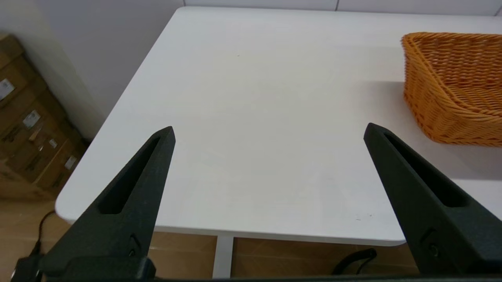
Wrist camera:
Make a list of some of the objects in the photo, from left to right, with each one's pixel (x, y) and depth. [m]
cardboard box: [11, 110]; 0.876 m
cardboard box: [15, 76]; 0.873 m
cardboard box: [32, 158]; 0.984 m
cardboard box: [37, 117]; 0.980 m
cardboard box: [53, 178]; 1.103 m
brown wicker basket: [453, 89]; 0.440 m

